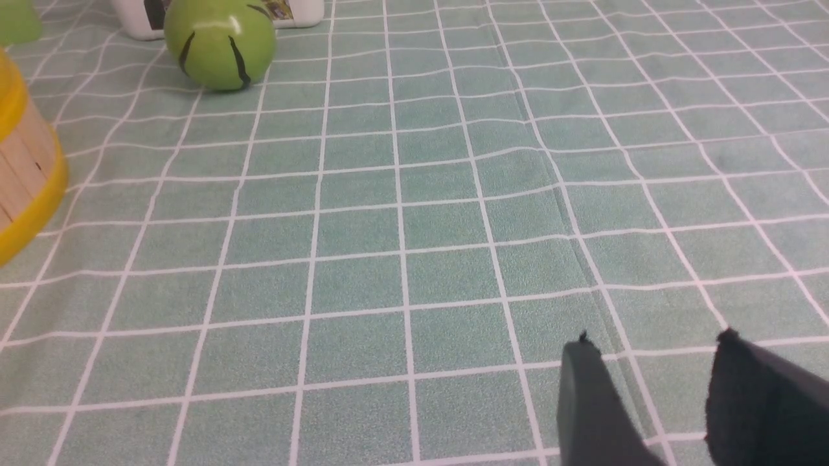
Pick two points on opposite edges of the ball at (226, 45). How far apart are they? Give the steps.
Physical size ≈ 7.5 cm
Opposite edges: (166, 45), (276, 45)
Apparent size = 276 - 166 = 110 px
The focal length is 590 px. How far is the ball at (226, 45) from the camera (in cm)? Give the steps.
Distance = focal length · physical size / apparent size = 590 · 7.5 / 110 = 40.2 cm
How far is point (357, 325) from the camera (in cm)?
27.8
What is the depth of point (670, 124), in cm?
39.2
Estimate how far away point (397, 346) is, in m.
0.268
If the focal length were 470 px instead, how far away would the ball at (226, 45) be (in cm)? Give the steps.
Distance = focal length · physical size / apparent size = 470 · 7.5 / 110 = 32.0 cm
